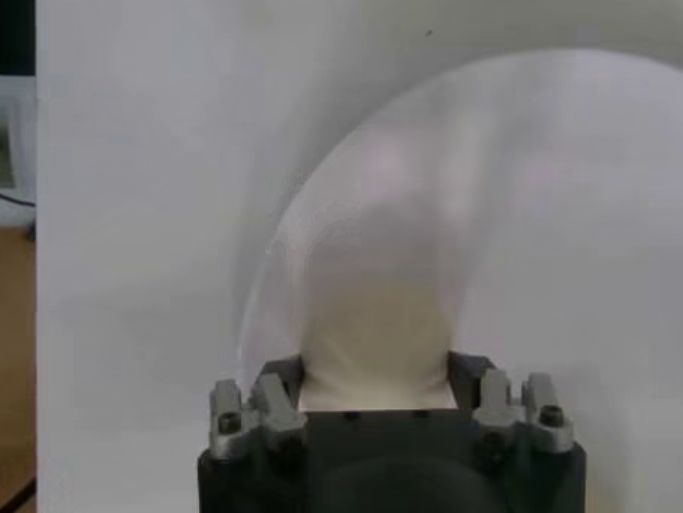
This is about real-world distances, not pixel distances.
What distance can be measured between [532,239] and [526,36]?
10.8 cm

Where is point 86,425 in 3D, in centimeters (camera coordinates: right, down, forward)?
(-13.3, 8.8, 26.1)

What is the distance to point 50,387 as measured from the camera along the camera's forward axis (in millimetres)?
262

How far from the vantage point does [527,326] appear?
254 millimetres

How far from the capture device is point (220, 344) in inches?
10.26

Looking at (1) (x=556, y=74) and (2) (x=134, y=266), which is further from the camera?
(2) (x=134, y=266)

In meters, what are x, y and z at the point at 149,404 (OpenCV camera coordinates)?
(-0.100, 0.077, 0.261)

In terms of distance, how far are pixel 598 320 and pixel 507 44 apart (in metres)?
0.15

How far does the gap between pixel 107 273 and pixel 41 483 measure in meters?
0.11

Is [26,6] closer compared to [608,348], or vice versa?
[608,348]

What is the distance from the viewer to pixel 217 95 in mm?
260

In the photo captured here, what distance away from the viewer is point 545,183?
0.816 feet

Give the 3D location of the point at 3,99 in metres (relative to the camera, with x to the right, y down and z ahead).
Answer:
(-0.512, -0.237, 0.767)

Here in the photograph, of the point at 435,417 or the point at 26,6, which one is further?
the point at 26,6

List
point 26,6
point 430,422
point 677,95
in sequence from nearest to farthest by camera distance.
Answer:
point 430,422, point 677,95, point 26,6

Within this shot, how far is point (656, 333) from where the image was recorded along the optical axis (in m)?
0.25

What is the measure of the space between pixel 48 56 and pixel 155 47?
55 mm

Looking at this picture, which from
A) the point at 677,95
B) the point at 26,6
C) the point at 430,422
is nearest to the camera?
the point at 430,422

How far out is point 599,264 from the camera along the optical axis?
0.25m

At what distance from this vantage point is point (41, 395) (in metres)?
0.26

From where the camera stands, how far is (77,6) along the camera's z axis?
262 millimetres

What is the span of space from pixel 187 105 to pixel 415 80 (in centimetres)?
12.0

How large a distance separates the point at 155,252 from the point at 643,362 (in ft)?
0.87
